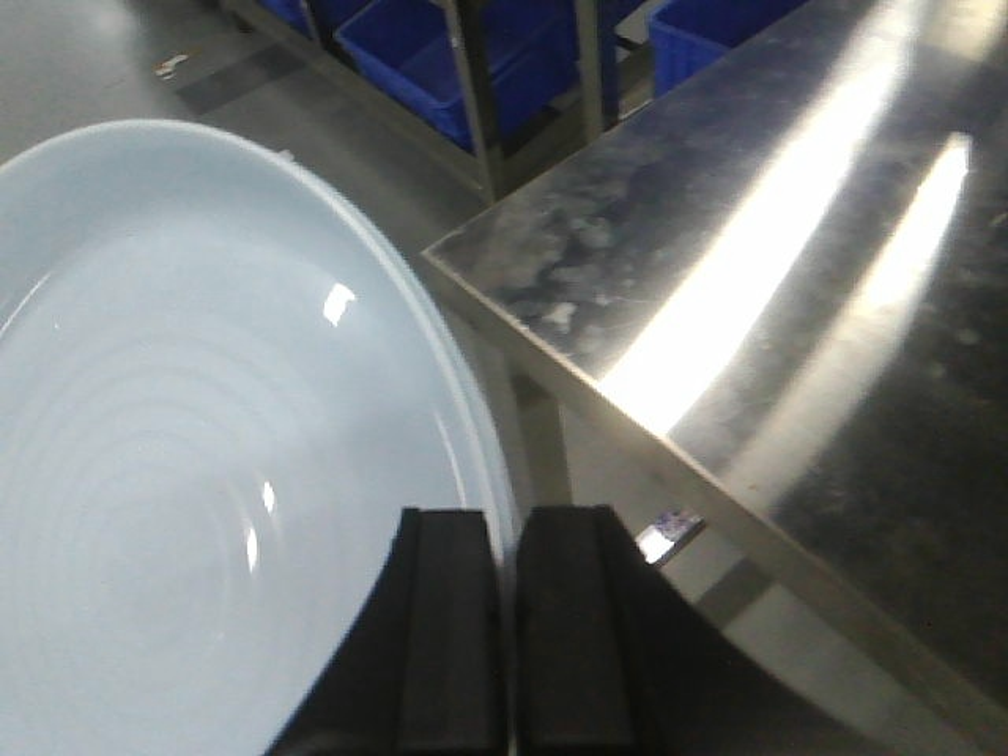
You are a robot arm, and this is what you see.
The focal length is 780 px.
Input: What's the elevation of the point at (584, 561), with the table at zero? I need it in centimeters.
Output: Its height is 21.1 cm.
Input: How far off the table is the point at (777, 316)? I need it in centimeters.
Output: It's 0.0 cm up.
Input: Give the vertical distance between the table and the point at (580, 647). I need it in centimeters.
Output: Its height is 21.8 cm.
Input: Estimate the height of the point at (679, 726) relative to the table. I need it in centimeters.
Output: Its height is 23.0 cm.
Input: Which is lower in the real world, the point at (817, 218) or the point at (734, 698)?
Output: It's the point at (817, 218).
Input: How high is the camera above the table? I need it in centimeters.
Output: The camera is at 30.6 cm.
